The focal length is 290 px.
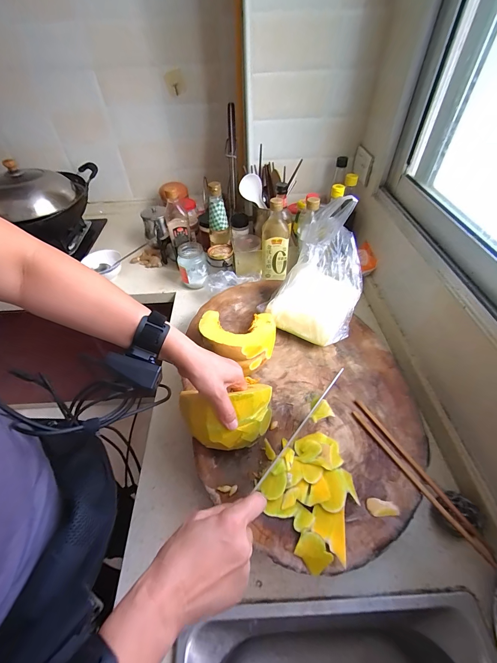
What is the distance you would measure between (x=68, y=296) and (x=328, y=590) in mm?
519

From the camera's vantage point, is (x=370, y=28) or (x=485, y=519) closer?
(x=485, y=519)

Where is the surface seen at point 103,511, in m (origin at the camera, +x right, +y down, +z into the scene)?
(-0.178, 0.220, 0.355)

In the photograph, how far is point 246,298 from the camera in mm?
700

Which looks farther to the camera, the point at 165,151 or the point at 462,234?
the point at 165,151

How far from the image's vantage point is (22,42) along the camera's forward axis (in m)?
0.920

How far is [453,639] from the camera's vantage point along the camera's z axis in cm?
37.7

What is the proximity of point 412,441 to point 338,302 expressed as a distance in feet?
0.918

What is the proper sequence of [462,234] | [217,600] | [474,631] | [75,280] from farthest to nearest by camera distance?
[462,234], [474,631], [75,280], [217,600]

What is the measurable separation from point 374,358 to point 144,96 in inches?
44.59

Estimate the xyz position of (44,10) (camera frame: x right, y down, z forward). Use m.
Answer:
(-0.614, -0.963, 0.876)

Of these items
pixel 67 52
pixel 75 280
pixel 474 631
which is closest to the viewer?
pixel 75 280

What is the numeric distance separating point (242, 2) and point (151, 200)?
683 millimetres

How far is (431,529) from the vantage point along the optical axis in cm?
45.2

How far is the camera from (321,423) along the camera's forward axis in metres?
0.477

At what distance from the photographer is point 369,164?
2.586 ft

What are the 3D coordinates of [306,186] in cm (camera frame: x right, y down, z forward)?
(18.1, -45.0, 90.7)

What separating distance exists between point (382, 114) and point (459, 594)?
1.062 meters

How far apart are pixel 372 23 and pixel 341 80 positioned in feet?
0.376

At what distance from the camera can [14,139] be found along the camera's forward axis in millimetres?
1024

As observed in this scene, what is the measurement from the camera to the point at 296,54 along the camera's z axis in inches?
26.73

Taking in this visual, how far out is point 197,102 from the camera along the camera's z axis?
0.979 meters

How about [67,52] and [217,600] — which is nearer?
[217,600]
